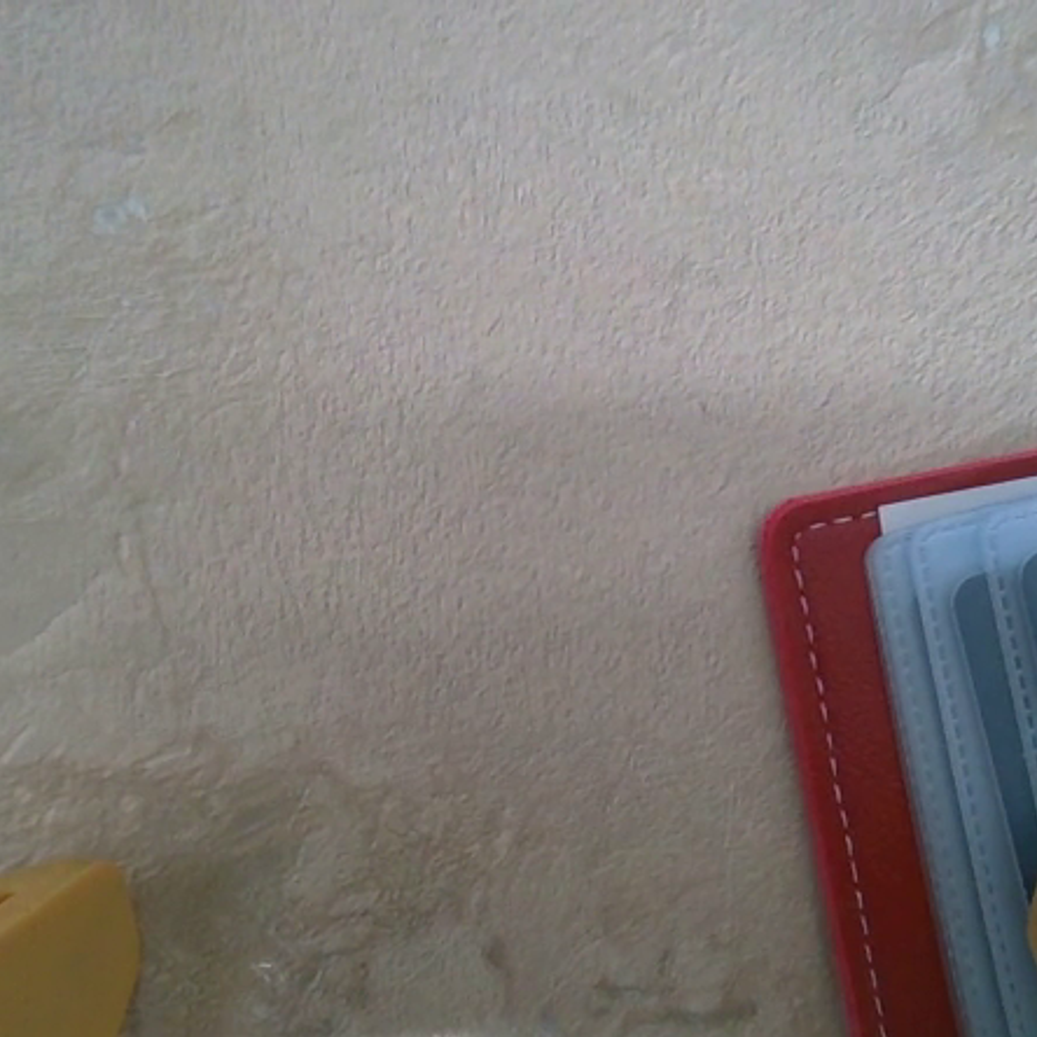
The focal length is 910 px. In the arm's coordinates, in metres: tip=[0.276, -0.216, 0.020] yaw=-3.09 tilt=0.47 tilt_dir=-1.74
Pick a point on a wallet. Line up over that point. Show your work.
Wallet: pixel (827, 771)
Spot straight below the gripper: (567, 867)
Offset right in the picture ≈ 0.029 m
Offset up in the picture ≈ 0.011 m
Picture right, in the arm's axes = (cos(yaw), sin(yaw)) = (cos(-3.09), sin(-3.09)) = (-0.999, -0.052)
Picture up, in the arm's axes = (-sin(yaw), cos(yaw)) = (0.052, -0.999)
Move = offset right × picture right + offset up × picture up = 0.029 × (-0.999, -0.052) + 0.011 × (0.052, -0.999) = (-0.028, -0.012) m
New position = tip + move = (0.276, -0.216) + (-0.028, -0.012) = (0.248, -0.228) m
Distance to move = √((-0.028)² + (-0.012)²) = 0.030 m
Already lined up (within 0.02 m)? 0.030 ≥ 0.02, so no
